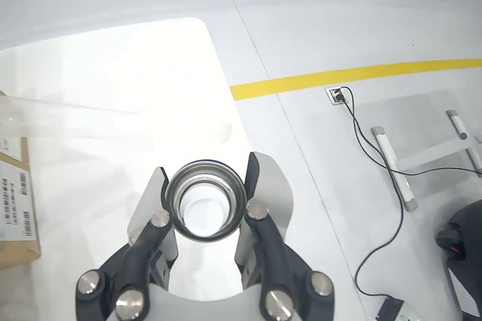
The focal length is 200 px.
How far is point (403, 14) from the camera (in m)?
1.50
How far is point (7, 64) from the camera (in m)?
0.31
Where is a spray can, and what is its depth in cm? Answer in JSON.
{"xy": [238, 206], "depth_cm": 9.3}
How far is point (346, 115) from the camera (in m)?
1.10
